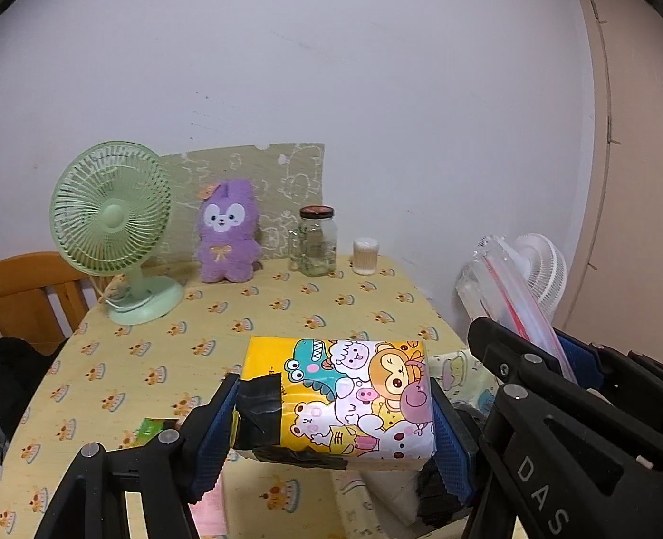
### farther from camera: point [573, 250] than point [554, 395]? Write 1 for yes and 0 for no.
1

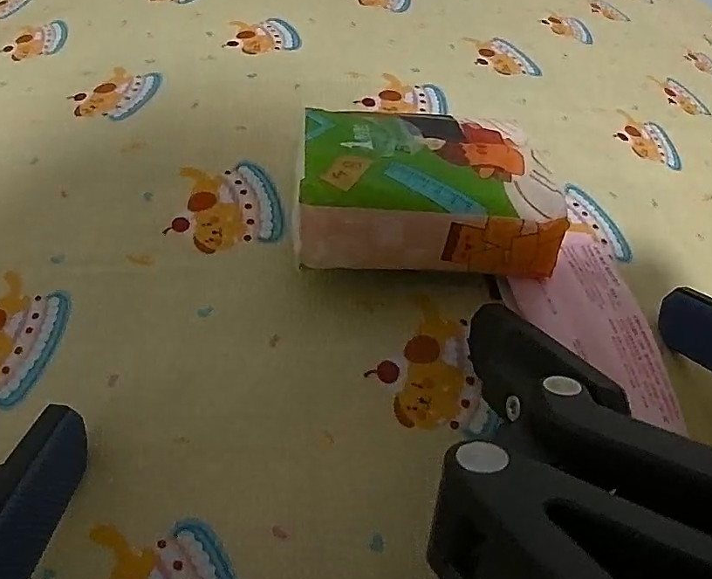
### farther from camera: point [492, 39] than point [121, 156]? Write 1 for yes and 0 for no.
1

